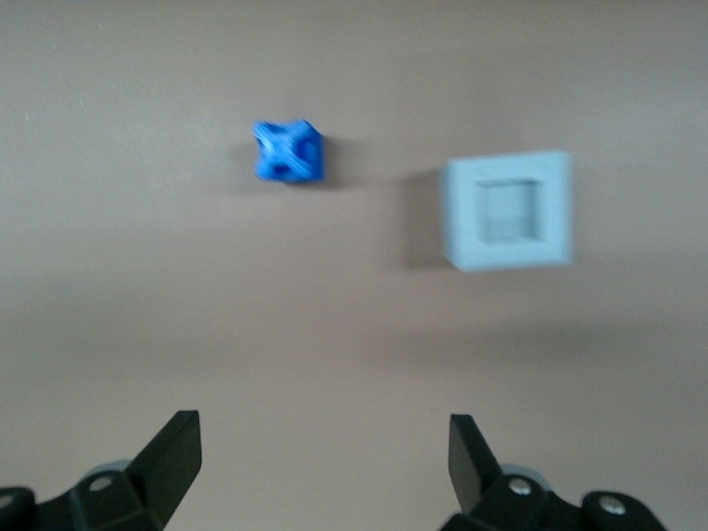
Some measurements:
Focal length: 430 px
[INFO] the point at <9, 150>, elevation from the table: 0.0 centimetres.
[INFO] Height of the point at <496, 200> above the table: 4.2 centimetres.
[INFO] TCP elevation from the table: 28.0 centimetres.
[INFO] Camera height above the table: 42.4 centimetres.
